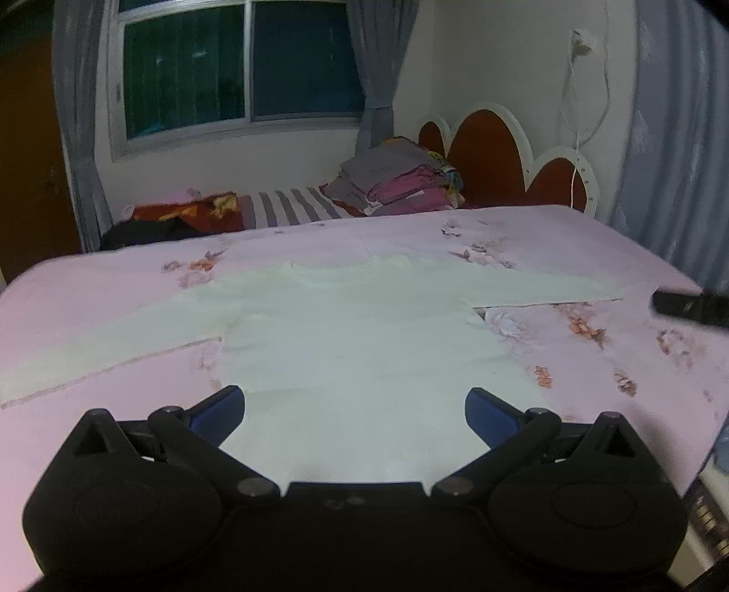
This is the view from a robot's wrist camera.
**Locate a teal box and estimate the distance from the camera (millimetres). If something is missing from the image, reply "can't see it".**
can't see it

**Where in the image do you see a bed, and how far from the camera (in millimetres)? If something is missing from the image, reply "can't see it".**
x=570, y=237, 771 millimetres

